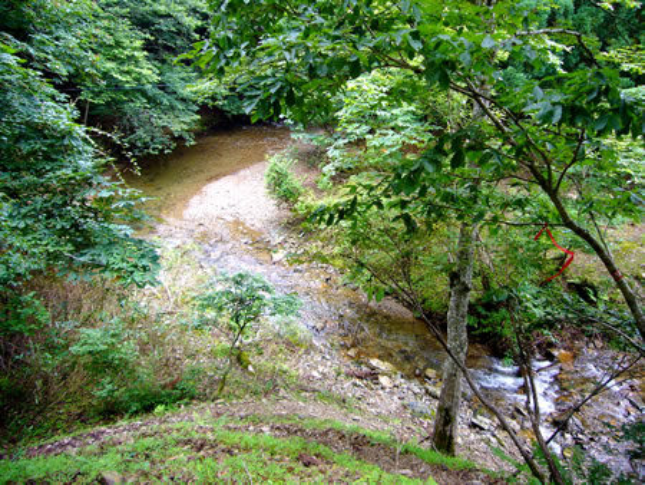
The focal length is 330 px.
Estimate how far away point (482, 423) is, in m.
4.688
